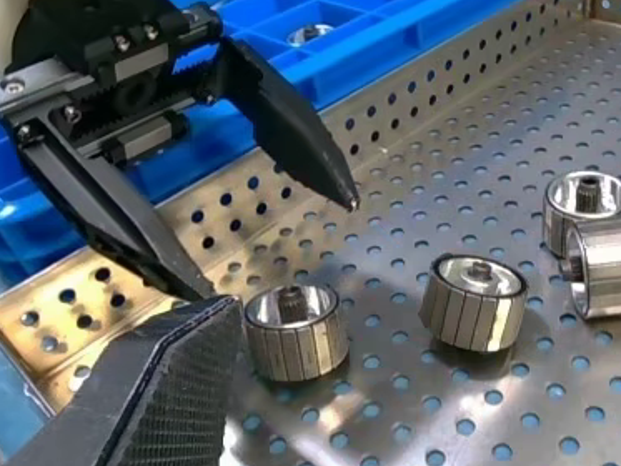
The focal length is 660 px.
Question: Where would you grab the metal roller, its right or left side, to pull it in toward the middle of the image?
Answer: left

Question: Which side should I shove the metal roller from, left or right, so it slides out of the frame across the more distant side edge?
Answer: right

